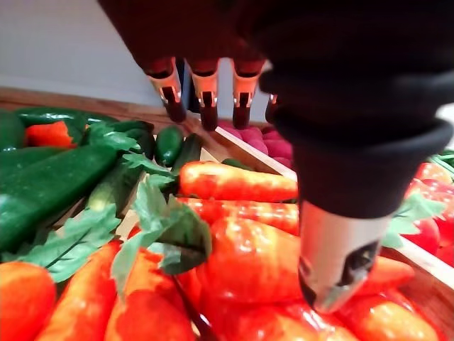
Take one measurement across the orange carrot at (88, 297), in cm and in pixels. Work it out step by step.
Real span ≈ 2.5 cm
Endpoints: (67, 285), (111, 311)
Span in pixels = √((111 - 67)² + (311 - 285)²) = 51 px
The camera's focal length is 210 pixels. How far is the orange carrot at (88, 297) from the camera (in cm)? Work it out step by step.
Depth = focal length · real span / span in pixels = 210 · 2.5 / 51 = 10.3 cm
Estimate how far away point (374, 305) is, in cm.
11.8
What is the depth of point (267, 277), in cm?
10.1
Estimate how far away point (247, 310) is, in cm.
10.8
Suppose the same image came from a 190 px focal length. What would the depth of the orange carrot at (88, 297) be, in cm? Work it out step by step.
Depth = focal length · real span / span in pixels = 190 · 2.5 / 51 = 9.3 cm
